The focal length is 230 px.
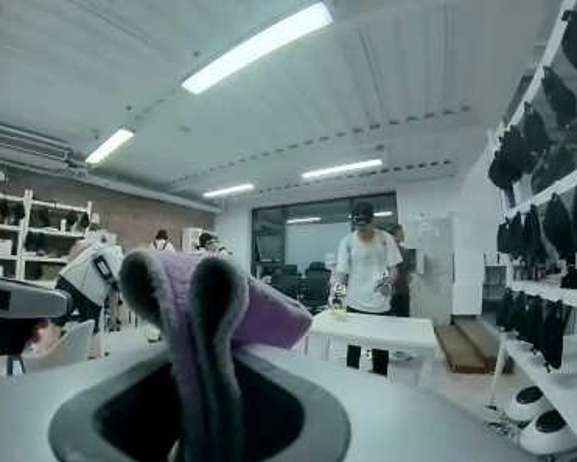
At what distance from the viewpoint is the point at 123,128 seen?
197.6 centimetres

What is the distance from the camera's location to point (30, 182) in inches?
89.18

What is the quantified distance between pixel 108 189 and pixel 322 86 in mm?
4192

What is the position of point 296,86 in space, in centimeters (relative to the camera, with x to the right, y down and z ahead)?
(15.4, -148.4, 226.9)

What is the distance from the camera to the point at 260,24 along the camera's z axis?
1.456 meters

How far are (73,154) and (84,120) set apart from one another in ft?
3.899

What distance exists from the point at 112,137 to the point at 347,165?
10.613 ft

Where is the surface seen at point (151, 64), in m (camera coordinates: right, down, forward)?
(-1.131, -1.556, 1.600)

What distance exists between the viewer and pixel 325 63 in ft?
6.455

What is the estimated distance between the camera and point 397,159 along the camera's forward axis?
420.8cm

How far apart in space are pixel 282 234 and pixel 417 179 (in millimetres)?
3138

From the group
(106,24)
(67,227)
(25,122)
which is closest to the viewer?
(106,24)

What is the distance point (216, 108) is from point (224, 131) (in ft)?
1.754

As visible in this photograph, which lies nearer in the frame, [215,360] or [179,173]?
[215,360]

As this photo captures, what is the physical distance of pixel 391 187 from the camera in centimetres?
481.4

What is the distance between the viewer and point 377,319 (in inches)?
68.06

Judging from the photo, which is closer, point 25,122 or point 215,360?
point 215,360

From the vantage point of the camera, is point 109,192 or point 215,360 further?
point 109,192

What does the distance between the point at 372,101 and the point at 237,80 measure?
1.547 meters

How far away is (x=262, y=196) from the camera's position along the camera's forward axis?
583.5 cm

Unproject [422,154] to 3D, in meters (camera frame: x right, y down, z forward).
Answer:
(2.349, -1.256, 3.966)

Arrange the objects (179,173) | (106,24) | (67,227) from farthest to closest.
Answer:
(179,173) > (67,227) > (106,24)

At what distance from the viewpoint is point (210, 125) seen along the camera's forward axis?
2.794 m
